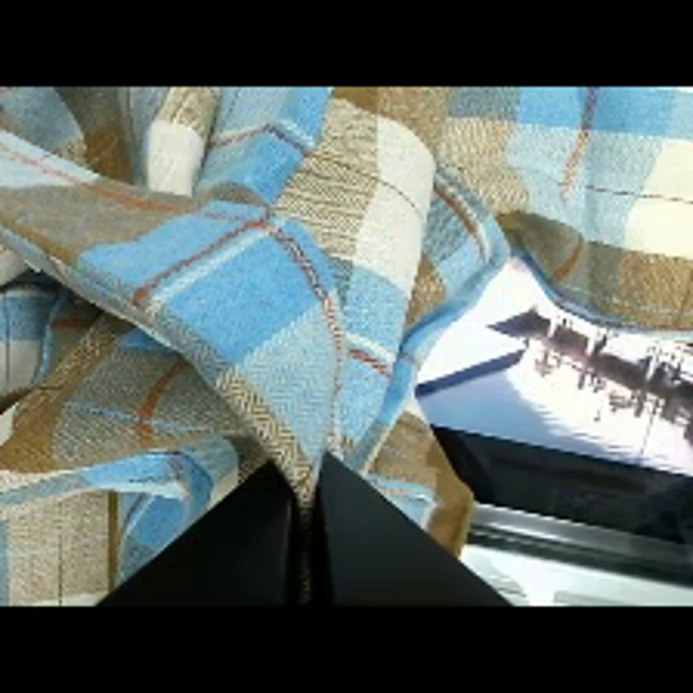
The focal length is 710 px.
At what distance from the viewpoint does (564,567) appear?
361 millimetres

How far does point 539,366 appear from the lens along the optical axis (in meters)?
0.33

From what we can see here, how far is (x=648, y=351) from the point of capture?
32.6 cm

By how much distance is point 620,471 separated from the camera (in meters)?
0.34

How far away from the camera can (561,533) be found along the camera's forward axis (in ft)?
1.17

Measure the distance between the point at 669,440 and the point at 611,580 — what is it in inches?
3.04

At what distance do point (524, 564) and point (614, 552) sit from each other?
0.04 m

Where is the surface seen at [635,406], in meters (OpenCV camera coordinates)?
(0.158, 0.011, 0.335)

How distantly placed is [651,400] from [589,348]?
0.133ft

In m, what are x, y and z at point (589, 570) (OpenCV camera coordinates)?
(0.146, 0.094, 0.359)

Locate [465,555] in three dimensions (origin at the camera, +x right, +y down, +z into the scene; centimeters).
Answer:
(8.5, 8.8, 36.6)

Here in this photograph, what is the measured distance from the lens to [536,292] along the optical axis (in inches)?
12.26

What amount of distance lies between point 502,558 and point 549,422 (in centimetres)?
7.6

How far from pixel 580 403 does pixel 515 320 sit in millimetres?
57

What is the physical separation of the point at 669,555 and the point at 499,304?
0.16 metres

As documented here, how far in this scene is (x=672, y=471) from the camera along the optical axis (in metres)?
0.34

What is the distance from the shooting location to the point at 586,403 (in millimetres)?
337

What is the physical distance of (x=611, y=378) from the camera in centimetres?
33.3
